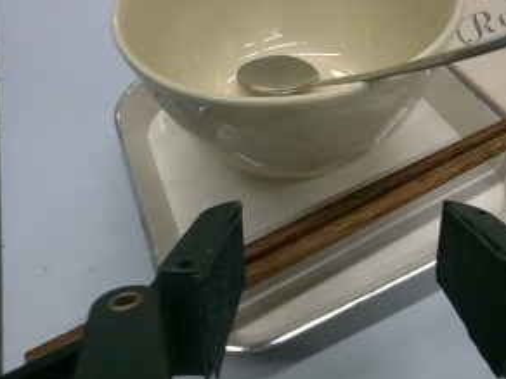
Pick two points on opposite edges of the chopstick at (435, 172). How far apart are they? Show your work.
Physical size ~ 1.2 cm
Edges: (427, 155), (441, 183)
Apparent size = sqrt((441 - 427)**2 + (183 - 155)**2) = 31 px
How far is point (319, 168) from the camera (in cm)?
13.9
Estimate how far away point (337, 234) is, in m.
0.133
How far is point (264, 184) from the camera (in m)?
0.164
